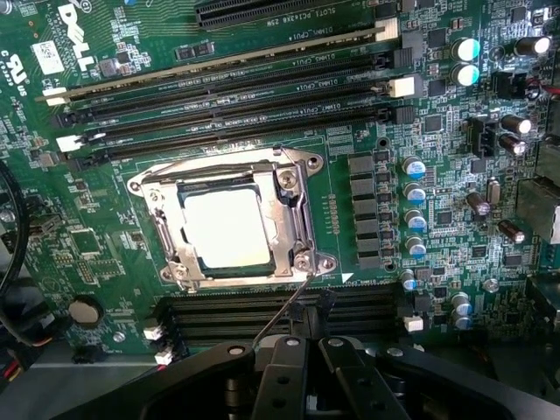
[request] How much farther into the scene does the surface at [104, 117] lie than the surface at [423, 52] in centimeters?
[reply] Just about 3.0 centimeters.
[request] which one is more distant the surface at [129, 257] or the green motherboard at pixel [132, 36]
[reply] The surface at [129, 257], I'd say.
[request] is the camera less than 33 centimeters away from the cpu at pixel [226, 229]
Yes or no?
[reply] Yes
